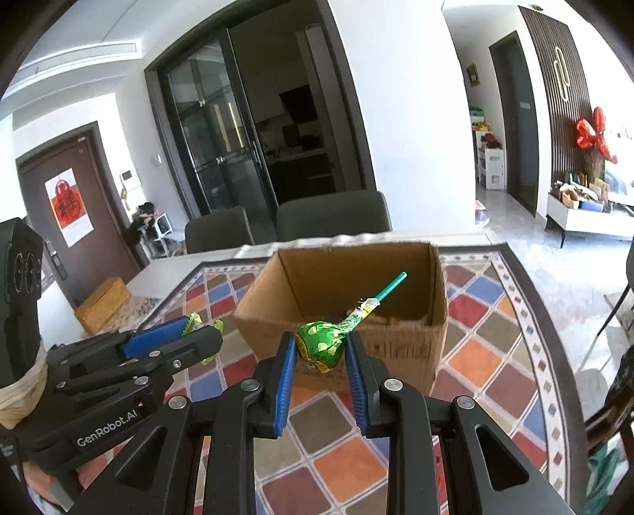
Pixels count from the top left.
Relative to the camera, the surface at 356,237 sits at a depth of 69cm.
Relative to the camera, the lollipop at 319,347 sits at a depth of 11cm.
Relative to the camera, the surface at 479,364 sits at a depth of 28cm.
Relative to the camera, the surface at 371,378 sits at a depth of 8cm.
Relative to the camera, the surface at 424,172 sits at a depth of 119cm.
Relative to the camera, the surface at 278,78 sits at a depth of 266cm.
